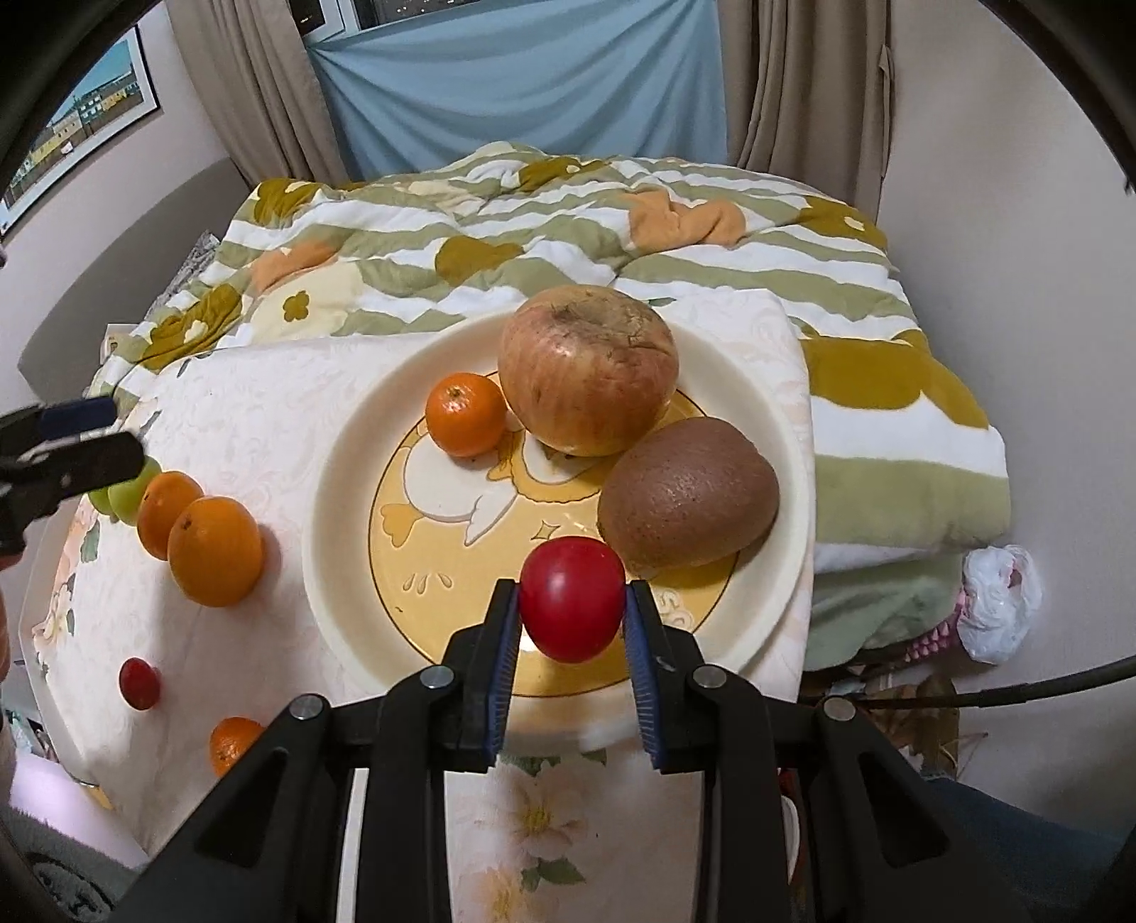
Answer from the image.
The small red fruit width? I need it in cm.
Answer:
2.8
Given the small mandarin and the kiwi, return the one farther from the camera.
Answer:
small mandarin
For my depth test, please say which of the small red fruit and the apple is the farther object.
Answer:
apple
